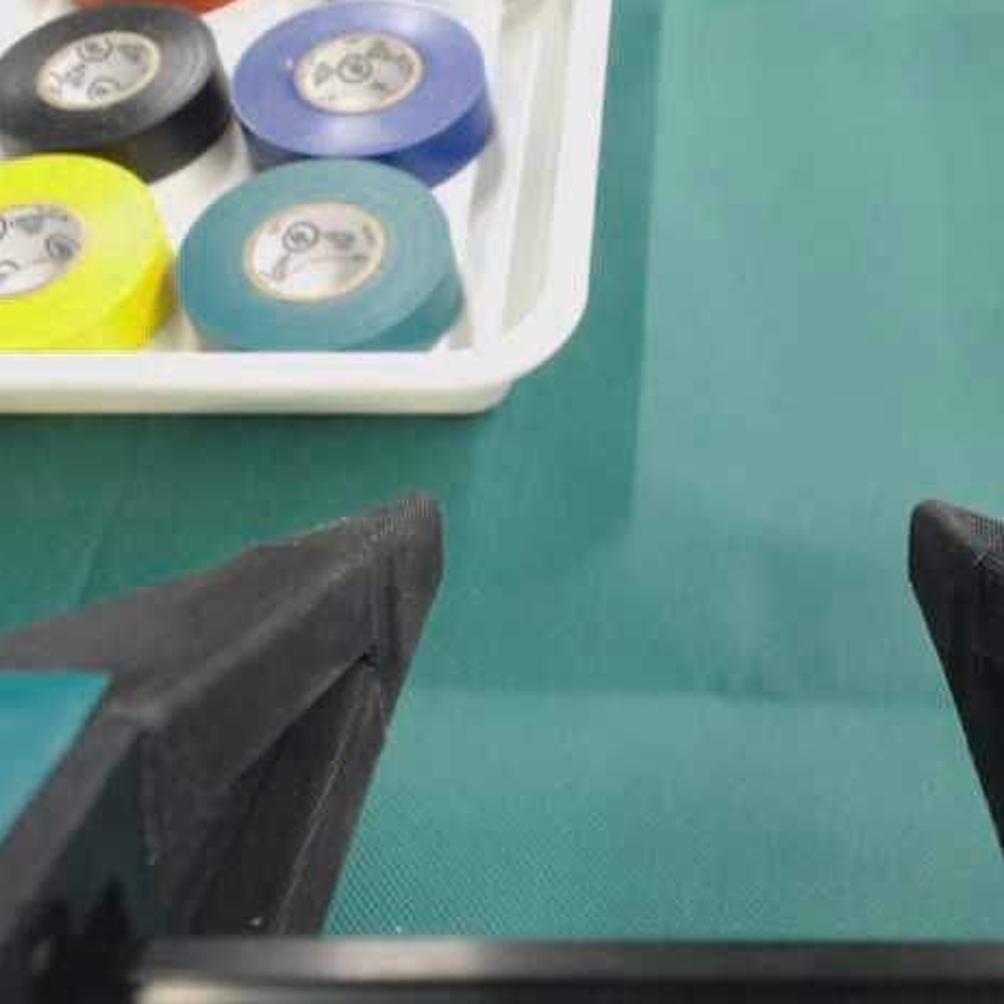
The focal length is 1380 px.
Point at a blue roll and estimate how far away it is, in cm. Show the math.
Position in the image: (366, 79)
Opposite edges: (236, 73), (487, 98)
Span in pixels = sqrt((487 - 236)^2 + (98 - 73)^2) = 252 px
Actual span: about 7.6 cm
Distance from the camera = focal length * actual span / span in pixels = 1380 * 7.6 / 252 = 41.6 cm
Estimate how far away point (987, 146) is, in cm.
41.3
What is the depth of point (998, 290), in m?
0.38
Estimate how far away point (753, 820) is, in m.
0.29
